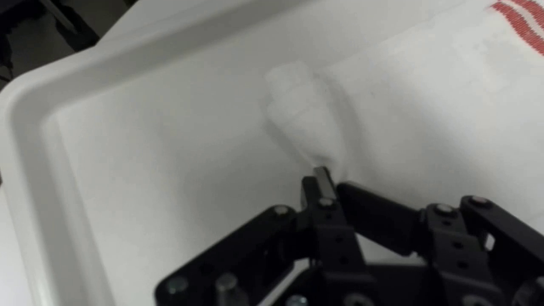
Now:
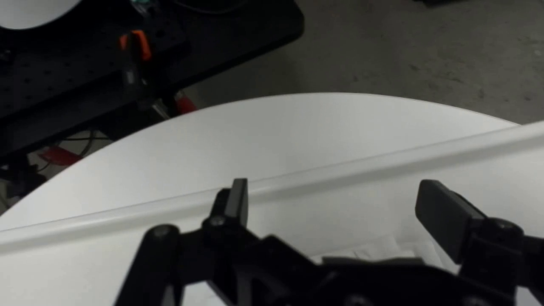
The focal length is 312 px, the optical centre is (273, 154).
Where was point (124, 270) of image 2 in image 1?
[304, 50]
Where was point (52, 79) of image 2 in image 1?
out of view
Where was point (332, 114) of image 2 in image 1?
out of view
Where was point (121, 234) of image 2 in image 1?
[281, 16]
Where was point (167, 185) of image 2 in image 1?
out of view
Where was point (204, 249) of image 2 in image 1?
on the gripper
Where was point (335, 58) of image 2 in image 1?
out of view
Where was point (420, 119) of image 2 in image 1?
out of view
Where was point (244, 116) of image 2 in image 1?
out of view
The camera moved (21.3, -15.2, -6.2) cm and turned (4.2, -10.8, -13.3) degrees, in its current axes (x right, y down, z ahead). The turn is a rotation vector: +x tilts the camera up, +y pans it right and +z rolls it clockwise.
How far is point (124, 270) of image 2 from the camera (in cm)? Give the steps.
Match in image 1: (304, 50)
Lens distortion: small
Without the rotation = (304, 50) rotated by (-4.2, 10.8, 13.3) degrees = (385, 88)
Shift in x = 385 - 124 = 261 px
Pixels from centre = 385 - 273 = 112 px
Depth = (focal length · move right - pixels from centre · move ahead) / shift = (312 · 21.3 - 112 · (-6.2)) / 261 = (6645.6 - (-694.4)) / 261 = 7340 / 261 = 28.1 cm
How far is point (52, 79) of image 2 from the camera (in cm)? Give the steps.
Match in image 1: out of view, so can't triangulate
Estimated depth ≈ 37.4 cm
